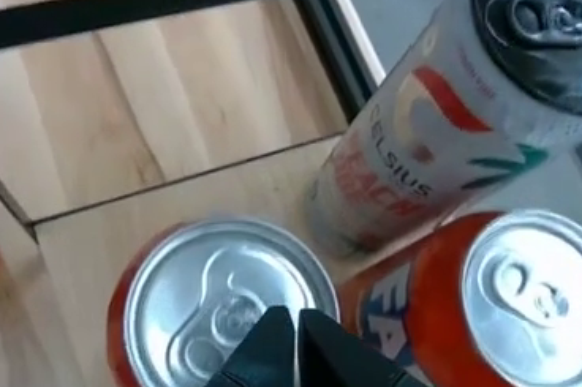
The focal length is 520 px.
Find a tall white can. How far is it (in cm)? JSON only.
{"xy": [465, 101], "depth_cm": 13.4}
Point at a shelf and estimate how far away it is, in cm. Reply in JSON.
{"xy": [181, 101], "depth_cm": 32.4}
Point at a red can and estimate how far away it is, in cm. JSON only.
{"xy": [212, 334], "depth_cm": 12.3}
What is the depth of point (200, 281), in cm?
12.8
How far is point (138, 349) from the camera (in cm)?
11.8
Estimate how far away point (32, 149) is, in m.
0.300
